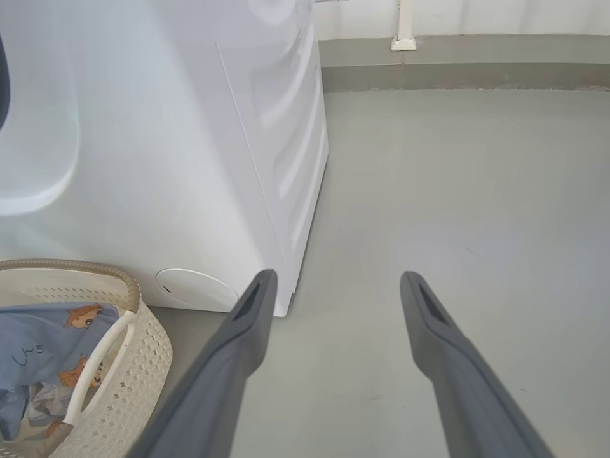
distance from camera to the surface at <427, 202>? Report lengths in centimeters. about 56.0 centimeters
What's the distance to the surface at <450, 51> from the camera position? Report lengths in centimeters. about 82.5 centimeters
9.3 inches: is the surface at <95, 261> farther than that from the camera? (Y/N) Y
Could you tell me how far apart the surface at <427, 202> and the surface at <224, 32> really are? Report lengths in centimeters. about 44.7 centimeters
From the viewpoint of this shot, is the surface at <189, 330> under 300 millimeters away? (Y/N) N
